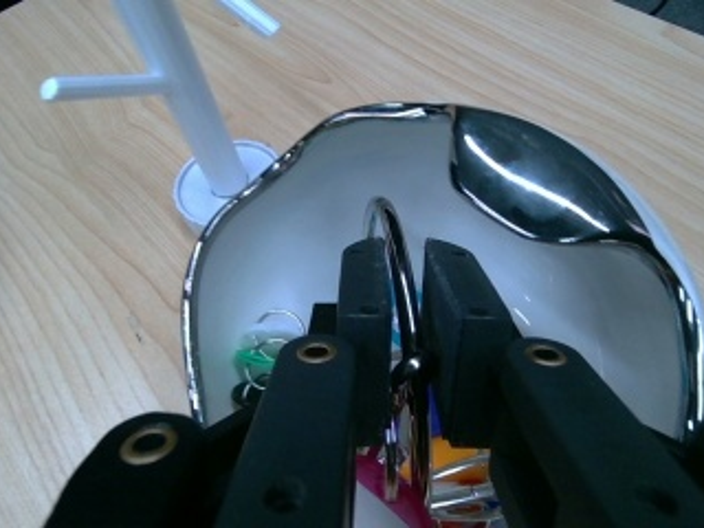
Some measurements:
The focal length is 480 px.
Say the depth of the spot at [174, 465]. Answer: 5.5 centimeters
Answer this for the image: the spot at [544, 216] closer to the camera than the spot at [203, 113]? Yes or no? Answer: yes
Which of the spot at [559, 29] and the spot at [399, 201] is at the front, depth-wise? Answer: the spot at [399, 201]
depth from camera for the spot at [518, 38] Answer: 30.1 centimeters
distance camera the spot at [236, 298] Answer: 15.2 centimeters
